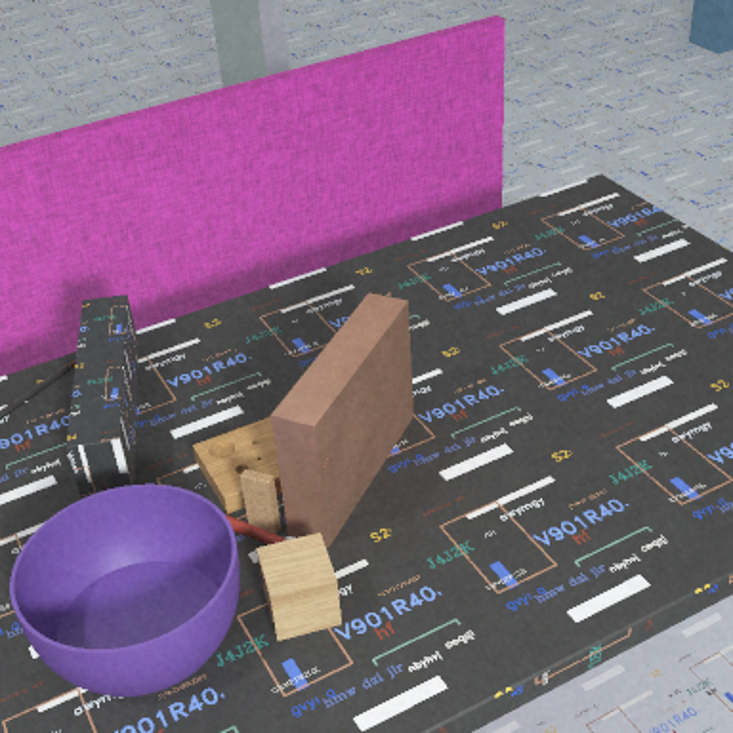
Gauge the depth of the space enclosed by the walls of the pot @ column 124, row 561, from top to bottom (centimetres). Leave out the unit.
6.9
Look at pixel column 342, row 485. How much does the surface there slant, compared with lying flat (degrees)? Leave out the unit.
90
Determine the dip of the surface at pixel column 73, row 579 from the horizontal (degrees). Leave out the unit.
65
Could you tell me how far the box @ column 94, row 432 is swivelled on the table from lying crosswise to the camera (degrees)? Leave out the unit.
82
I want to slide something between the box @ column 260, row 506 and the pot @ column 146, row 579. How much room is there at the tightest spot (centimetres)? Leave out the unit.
4.2
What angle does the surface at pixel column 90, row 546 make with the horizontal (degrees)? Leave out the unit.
75
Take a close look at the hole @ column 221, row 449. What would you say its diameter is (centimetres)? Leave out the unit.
2.4
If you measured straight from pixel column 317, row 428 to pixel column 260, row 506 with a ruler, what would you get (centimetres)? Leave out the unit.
11.3
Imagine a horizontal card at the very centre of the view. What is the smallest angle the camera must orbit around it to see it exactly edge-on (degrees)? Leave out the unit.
37
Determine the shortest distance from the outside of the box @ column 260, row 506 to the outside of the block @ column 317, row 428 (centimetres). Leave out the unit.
0.9
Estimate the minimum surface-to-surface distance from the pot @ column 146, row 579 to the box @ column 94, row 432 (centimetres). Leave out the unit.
6.9
